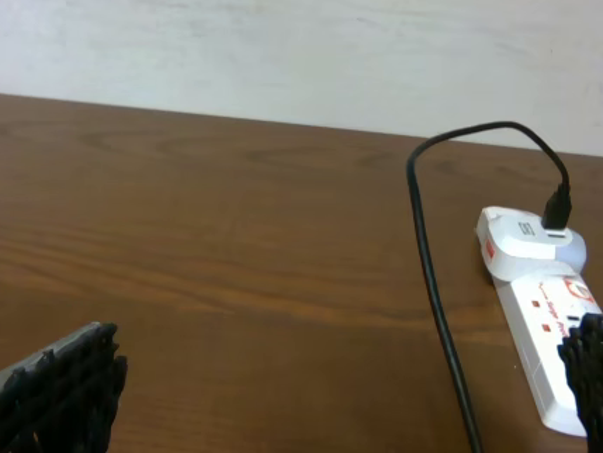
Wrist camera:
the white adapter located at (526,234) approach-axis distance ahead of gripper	9 in
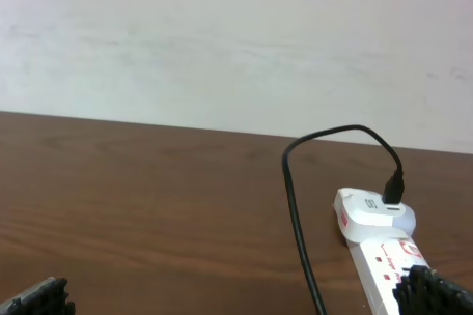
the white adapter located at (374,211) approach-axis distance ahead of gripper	9 in
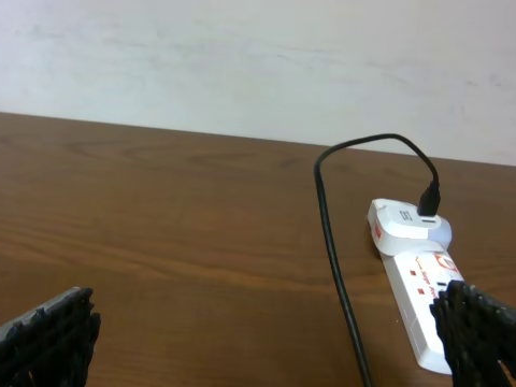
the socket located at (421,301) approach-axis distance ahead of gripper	6 in
